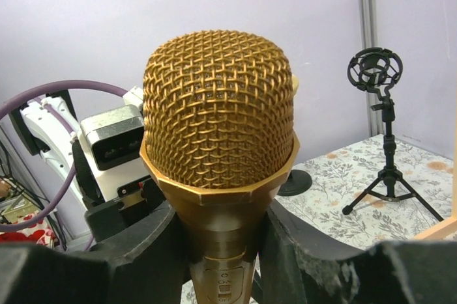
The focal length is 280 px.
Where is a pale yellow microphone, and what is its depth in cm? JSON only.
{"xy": [220, 148], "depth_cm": 8.1}
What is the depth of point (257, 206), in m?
0.096
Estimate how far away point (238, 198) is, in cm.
8.8
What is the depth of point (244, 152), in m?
0.083
